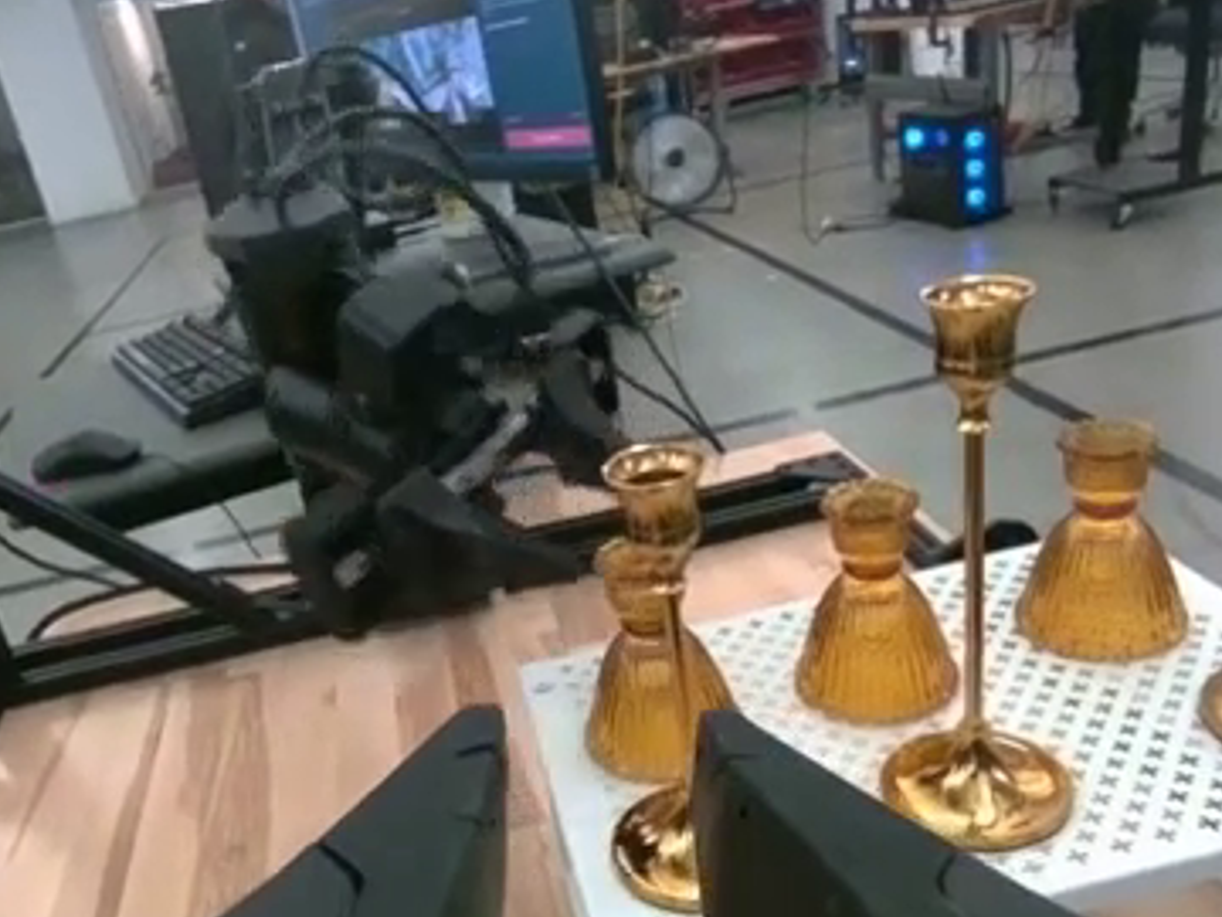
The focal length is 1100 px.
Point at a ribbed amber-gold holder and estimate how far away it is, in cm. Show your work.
Position in the image: (877, 667)
Opposite edges: (875, 480), (875, 721)
Span in pixels = 721 - 480 = 241 px
Actual span ~ 10.2 cm
Distance from the camera = focal length * actual span / span in pixels = 1100 * 10.2 / 241 = 46.6 cm
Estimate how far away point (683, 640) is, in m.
0.446
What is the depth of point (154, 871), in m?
0.688
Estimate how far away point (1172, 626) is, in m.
0.474
